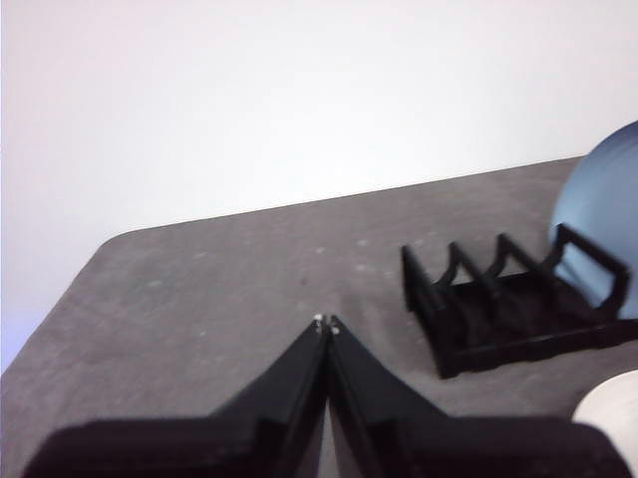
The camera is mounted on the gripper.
Query: Which is farther away in this picture, the surface at (21, 137) or the surface at (618, 360)?
(a) the surface at (618, 360)
(b) the surface at (21, 137)
Result: b
Query: How far away from the viewer does the surface at (442, 414) sit?
(a) 8 cm
(b) 5 cm
Result: a
Query: How much is the distance from the surface at (555, 306) to the surface at (319, 17)?
(a) 54 cm
(b) 38 cm
Result: a
Query: Determine the distance from the surface at (56, 68) to the surface at (24, 89).
(a) 12 cm
(b) 41 cm
(c) 6 cm
(d) 22 cm
Result: c
